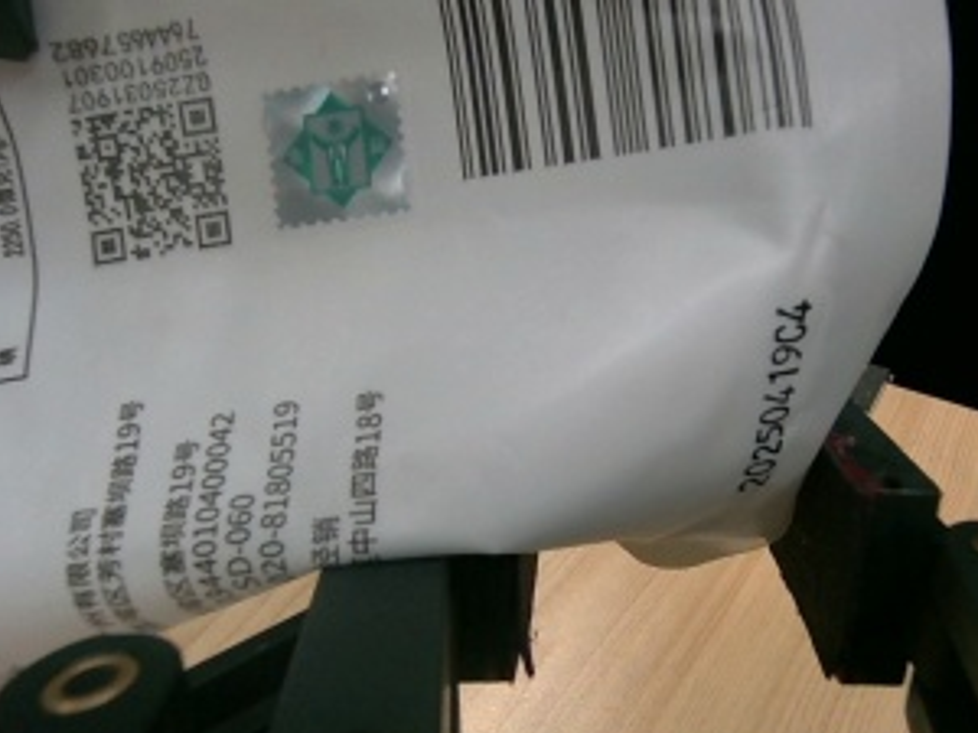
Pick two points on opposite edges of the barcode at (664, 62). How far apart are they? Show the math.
Physical size: about 2.9 cm
Edges: (454, 90), (800, 44)
Apparent size = sqrt((800 - 454)^2 + (90 - 44)^2) = 349 px
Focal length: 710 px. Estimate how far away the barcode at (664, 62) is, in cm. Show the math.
Depth = focal length * physical size / apparent size = 710 * 2.9 / 349 = 5.9 cm
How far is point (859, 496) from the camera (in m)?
0.070
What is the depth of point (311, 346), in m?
0.061
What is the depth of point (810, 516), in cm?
8.0
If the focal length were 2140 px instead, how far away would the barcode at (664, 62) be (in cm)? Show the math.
Depth = focal length * physical size / apparent size = 2140 * 2.9 / 349 = 17.8 cm
